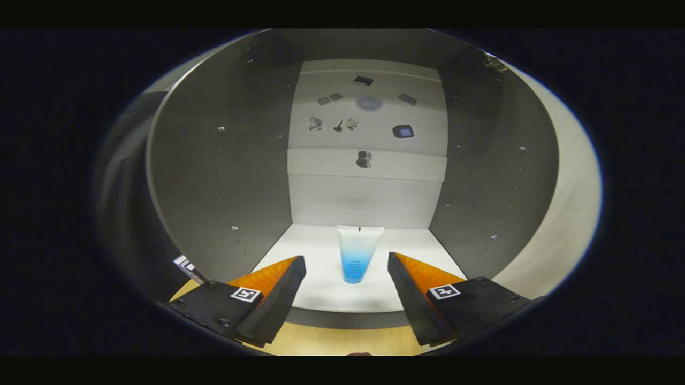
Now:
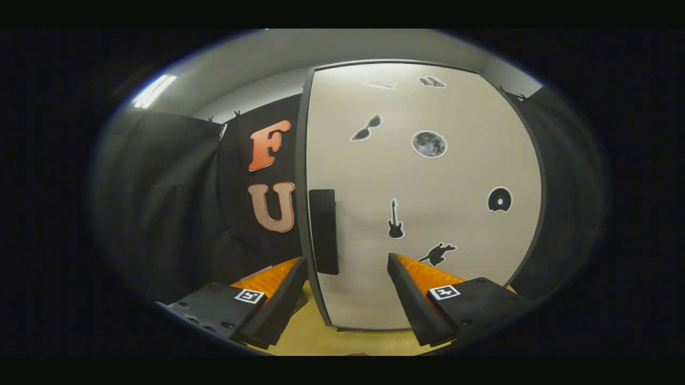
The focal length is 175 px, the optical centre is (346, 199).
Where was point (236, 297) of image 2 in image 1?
on the gripper
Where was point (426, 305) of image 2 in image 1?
on the gripper
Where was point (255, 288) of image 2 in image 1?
on the gripper
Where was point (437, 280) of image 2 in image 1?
on the gripper
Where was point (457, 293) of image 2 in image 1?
on the gripper
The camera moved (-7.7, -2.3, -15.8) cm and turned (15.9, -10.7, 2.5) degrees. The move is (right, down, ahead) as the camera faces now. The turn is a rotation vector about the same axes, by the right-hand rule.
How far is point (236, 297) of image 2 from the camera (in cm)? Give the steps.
Same point in image 1: it moves with the camera, so can't triangulate
Depth ≈ 6.8 cm
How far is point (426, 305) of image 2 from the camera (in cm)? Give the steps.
Same point in image 1: it moves with the camera, so can't triangulate
Depth ≈ 7.2 cm
